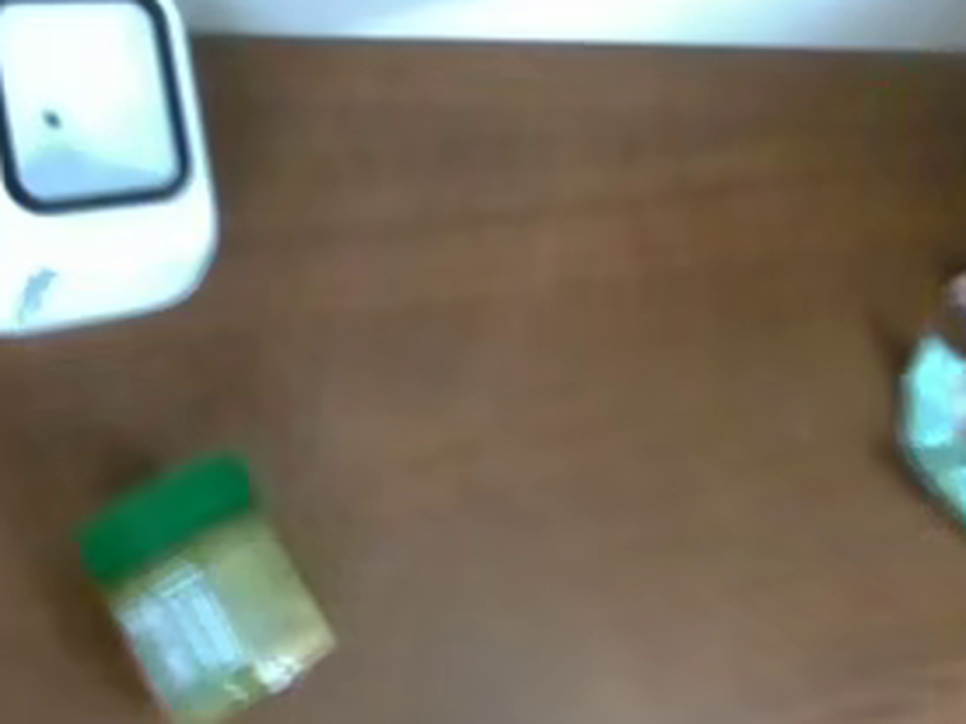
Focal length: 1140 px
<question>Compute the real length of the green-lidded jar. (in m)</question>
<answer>0.082</answer>
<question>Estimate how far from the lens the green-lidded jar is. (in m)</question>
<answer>0.386</answer>
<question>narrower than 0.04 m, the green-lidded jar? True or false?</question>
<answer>False</answer>
